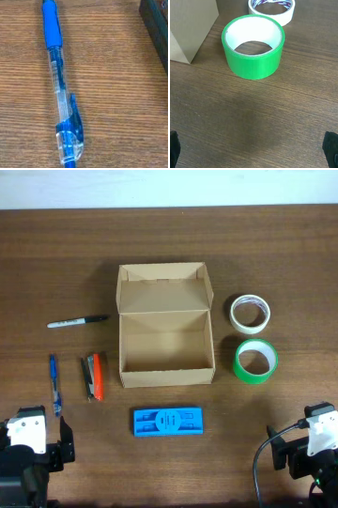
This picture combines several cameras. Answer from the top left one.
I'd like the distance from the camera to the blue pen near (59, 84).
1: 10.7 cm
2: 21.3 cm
2
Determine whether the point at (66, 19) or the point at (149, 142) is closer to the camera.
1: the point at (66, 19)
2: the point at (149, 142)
2
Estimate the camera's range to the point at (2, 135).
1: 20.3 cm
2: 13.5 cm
1
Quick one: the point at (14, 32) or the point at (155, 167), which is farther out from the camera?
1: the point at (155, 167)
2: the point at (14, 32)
2
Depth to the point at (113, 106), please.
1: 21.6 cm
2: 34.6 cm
1
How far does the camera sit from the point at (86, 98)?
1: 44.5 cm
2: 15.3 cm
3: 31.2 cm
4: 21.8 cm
4
